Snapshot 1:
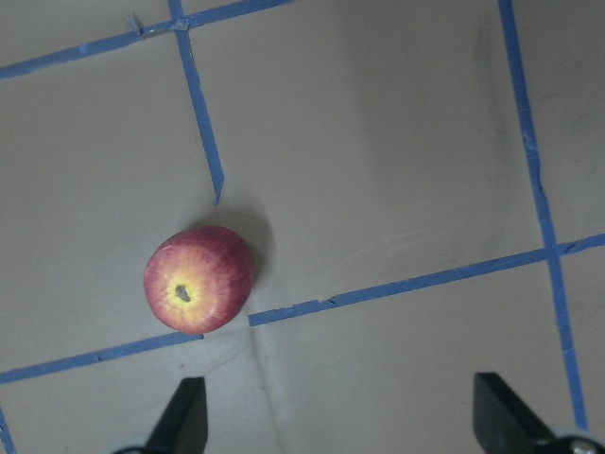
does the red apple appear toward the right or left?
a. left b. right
a. left
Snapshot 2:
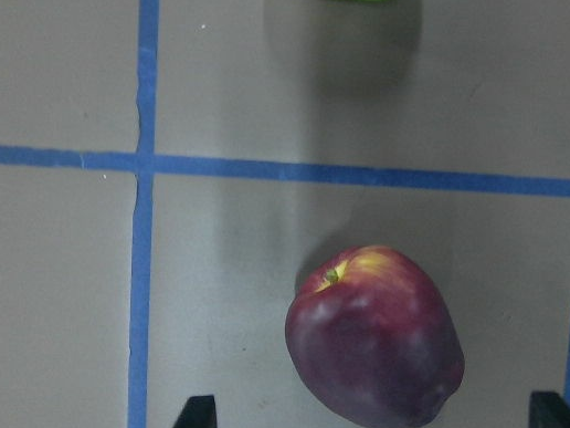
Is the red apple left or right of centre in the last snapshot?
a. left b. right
b. right
